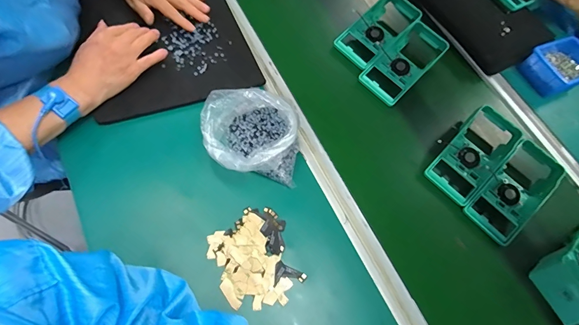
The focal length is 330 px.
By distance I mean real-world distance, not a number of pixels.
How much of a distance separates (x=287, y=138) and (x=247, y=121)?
112 millimetres

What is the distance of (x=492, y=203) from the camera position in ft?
1.680

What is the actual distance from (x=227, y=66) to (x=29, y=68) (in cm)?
25.7

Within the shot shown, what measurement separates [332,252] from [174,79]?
0.344 metres

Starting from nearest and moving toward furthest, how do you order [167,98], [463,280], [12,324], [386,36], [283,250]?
1. [12,324]
2. [283,250]
3. [167,98]
4. [463,280]
5. [386,36]

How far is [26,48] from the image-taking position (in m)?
0.354

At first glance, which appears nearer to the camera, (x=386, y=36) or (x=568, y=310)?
(x=568, y=310)

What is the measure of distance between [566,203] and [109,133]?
74.0 centimetres

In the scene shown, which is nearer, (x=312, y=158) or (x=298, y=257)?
(x=298, y=257)

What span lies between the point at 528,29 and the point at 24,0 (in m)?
0.871

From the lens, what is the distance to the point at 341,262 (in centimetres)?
43.9

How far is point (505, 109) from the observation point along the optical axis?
635 millimetres

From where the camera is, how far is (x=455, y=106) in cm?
61.5

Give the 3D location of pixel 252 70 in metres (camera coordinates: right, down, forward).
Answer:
(-0.060, -0.150, 0.534)

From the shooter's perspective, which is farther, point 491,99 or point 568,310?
point 491,99

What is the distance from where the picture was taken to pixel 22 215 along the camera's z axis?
1.011m

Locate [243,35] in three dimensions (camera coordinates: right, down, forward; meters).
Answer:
(-0.080, -0.223, 0.572)

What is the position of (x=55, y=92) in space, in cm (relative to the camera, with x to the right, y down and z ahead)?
(-27.7, -8.3, 38.7)

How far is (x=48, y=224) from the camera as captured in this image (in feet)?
3.339

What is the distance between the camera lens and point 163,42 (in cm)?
51.9

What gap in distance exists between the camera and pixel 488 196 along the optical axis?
1.693 feet

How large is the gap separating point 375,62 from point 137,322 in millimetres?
530

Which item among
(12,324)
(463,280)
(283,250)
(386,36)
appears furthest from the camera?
(386,36)
